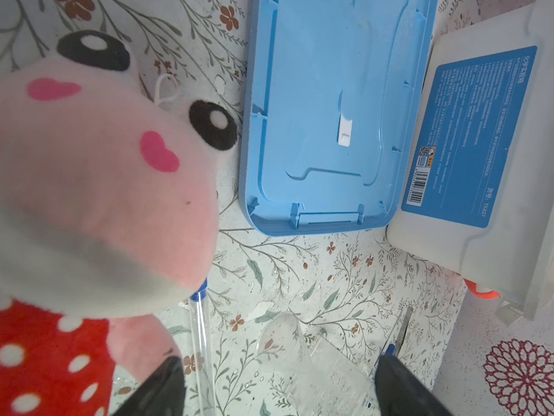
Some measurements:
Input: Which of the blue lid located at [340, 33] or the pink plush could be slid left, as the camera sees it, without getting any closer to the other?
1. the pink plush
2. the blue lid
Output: 1
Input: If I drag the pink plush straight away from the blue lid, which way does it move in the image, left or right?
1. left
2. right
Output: 1
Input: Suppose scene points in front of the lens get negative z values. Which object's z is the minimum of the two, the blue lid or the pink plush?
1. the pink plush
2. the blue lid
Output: 2
